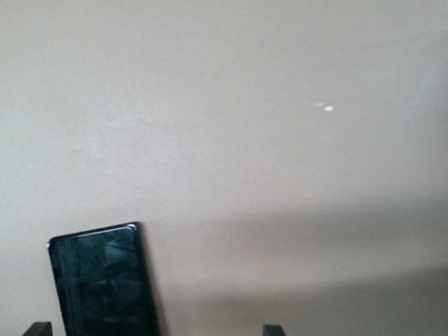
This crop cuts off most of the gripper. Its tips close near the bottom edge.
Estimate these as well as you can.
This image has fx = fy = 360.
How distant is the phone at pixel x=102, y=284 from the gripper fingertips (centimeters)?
approximately 11.3 centimeters
